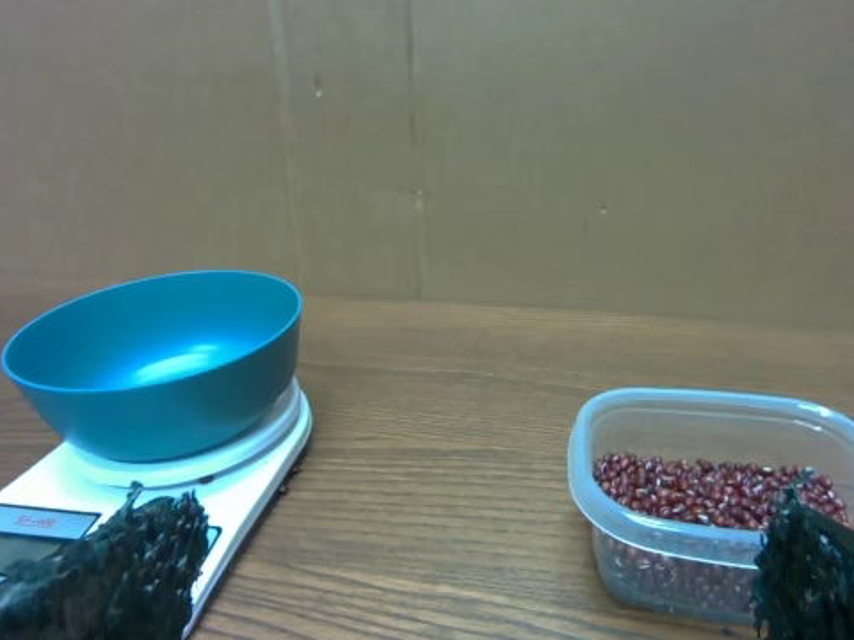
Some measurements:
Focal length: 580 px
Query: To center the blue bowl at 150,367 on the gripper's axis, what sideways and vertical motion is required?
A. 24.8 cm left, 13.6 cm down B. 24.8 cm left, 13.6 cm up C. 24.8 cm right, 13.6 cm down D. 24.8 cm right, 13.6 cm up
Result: A.
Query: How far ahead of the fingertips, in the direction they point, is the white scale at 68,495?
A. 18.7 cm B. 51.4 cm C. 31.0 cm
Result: A.
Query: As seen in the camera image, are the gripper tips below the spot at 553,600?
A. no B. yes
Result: A.
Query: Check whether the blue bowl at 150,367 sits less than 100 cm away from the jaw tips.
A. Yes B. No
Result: A.
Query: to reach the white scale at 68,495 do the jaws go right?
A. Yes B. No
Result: B.
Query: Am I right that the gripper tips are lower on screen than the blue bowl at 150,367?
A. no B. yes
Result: B.
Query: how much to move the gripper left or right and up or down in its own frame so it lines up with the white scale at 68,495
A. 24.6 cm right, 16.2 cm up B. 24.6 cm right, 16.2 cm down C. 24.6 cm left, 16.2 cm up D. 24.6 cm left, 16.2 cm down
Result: D.
